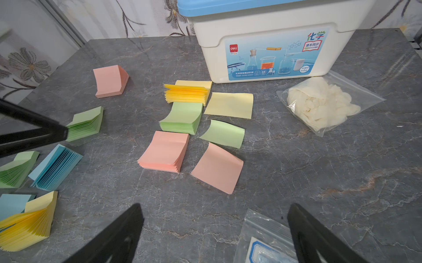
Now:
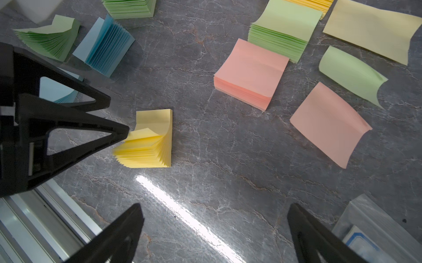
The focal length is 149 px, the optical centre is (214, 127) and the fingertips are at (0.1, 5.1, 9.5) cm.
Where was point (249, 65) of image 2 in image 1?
[163, 146]
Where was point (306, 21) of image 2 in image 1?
[195, 109]
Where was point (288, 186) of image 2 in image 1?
[203, 225]
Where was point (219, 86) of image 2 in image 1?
[145, 166]
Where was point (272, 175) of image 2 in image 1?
[190, 220]
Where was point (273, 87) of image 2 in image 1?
[176, 155]
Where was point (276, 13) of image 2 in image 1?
[177, 110]
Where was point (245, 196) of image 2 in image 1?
[172, 248]
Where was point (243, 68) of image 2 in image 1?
[158, 149]
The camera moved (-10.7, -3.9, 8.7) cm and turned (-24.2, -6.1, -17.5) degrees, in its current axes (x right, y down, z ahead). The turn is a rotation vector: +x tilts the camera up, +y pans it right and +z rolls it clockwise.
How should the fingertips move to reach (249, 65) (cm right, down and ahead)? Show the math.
Match in image 1: (163, 146)
Lens distortion: small
Without the rotation = (163, 146) rotated by (24.2, 6.1, 17.5) degrees = (184, 68)
Parallax in x = 184 - 249 = -65 px
Pixels from centre = 184 - 214 = -30 px
Depth = (focal length · move right - pixels from centre · move ahead) / parallax = (149 · (-10.7) - (-30) · 8.7) / (-65) = (-1594.3 - (-261)) / (-65) = -1333.3 / (-65) = 20.5 cm
Right of the camera ≈ 4.7 cm
Down from the camera ≈ -8.0 cm
Offset = (right, down, depth) - fingertips = (4.7, -8.0, 20.5) - (0.1, 5.1, 9.5) = (4.6, -13.1, 11.0) cm
Is that point where the fingertips would close? no
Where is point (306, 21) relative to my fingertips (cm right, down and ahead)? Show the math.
Match in image 1: (195, 109)
Lens distortion: small
Without the rotation = (195, 109) rotated by (24.2, 6.1, 17.5) degrees = (227, 35)
Parallax in x = 227 - 306 = -79 px
Pixels from centre = 227 - 214 = 13 px
Depth = (focal length · move right - pixels from centre · move ahead) / parallax = (149 · (-10.7) - 13 · 8.7) / (-79) = (-1594.3 - 113.1) / (-79) = -1707.4 / (-79) = 21.6 cm
Right of the camera ≈ 13.4 cm
Down from the camera ≈ -14.5 cm
Offset = (right, down, depth) - fingertips = (13.4, -14.5, 21.6) - (0.1, 5.1, 9.5) = (13.3, -19.6, 12.1) cm
Is that point where the fingertips would close? no
